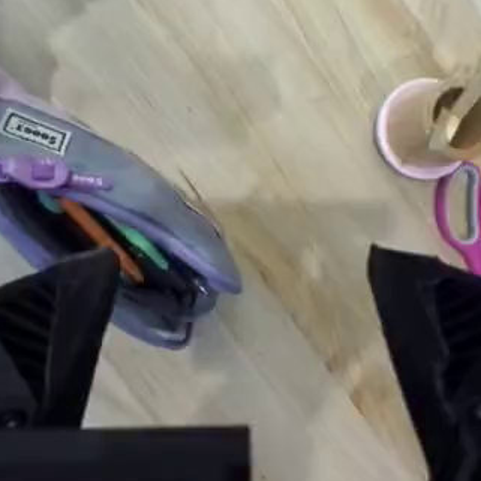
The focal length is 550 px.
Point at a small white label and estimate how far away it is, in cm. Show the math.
Location: (21, 128)
Opposite edges: (4, 120), (66, 145)
Apparent size = √((66 - 4)² + (145 - 120)²) = 67 px
Actual size ≈ 3.9 cm
Depth = focal length × actual size / apparent size = 550 × 3.9 / 67 = 32.0 cm
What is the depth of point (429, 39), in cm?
44.7
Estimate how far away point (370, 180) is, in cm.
44.5
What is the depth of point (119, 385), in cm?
42.9
